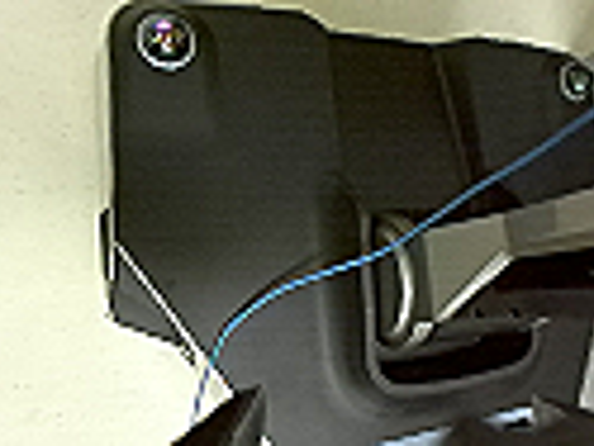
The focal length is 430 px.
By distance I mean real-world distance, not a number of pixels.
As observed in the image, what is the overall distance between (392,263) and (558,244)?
13.8 cm

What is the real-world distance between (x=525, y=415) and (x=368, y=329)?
24.5cm

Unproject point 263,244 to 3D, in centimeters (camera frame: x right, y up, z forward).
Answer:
(-3.1, -2.0, 41.6)

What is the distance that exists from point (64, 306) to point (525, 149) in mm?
670

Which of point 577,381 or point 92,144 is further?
point 92,144

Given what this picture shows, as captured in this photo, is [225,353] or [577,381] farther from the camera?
[577,381]

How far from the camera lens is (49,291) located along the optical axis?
641mm

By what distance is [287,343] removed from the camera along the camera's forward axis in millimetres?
404

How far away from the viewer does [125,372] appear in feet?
2.152

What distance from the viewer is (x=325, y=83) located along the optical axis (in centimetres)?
46.4

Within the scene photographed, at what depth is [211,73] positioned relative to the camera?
0.435 metres

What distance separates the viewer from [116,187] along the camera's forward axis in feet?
1.314

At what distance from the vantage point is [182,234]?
0.406 metres

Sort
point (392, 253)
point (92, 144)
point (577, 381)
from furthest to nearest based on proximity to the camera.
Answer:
point (92, 144) > point (577, 381) > point (392, 253)

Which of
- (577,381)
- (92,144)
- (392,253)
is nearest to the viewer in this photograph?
(392,253)

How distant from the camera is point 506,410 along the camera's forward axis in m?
0.465

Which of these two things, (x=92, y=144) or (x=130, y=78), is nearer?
(x=130, y=78)

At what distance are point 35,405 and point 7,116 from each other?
0.410 metres

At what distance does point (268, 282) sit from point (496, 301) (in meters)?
0.200

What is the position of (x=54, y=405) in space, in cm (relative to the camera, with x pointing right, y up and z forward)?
(-34.0, -25.9, 63.4)

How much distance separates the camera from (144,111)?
414 mm

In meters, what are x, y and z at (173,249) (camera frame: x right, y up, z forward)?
(-0.112, -0.024, 0.402)

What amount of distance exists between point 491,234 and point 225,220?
236 mm
